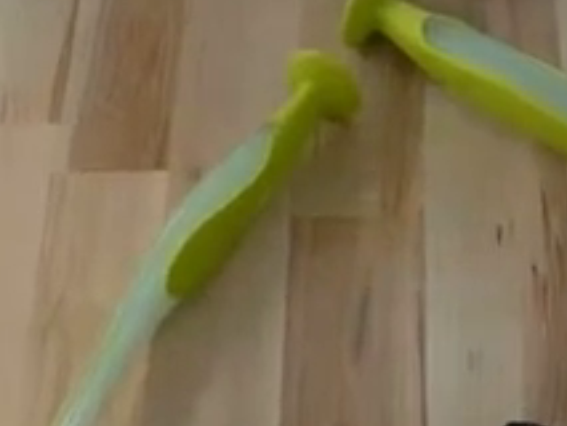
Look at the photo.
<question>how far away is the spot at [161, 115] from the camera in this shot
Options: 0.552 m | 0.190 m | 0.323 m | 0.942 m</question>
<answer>0.323 m</answer>
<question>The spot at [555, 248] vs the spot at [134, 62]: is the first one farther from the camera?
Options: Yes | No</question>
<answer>No</answer>
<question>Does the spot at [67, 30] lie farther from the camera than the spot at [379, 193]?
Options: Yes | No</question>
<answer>Yes</answer>
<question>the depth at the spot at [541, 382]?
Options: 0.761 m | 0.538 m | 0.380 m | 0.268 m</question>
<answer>0.268 m</answer>
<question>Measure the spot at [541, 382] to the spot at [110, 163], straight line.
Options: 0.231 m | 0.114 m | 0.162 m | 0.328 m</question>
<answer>0.162 m</answer>
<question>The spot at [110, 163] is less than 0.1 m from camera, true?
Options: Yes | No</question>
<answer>No</answer>
